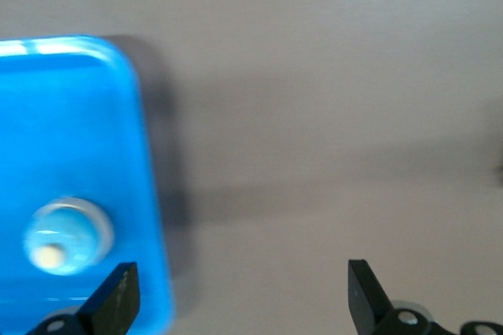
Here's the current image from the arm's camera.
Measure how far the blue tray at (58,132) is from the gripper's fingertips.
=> about 21.7 cm
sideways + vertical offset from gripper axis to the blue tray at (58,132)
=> left 16.1 cm, up 4.9 cm
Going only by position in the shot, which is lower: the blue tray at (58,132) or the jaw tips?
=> the jaw tips
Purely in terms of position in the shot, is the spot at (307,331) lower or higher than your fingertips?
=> lower
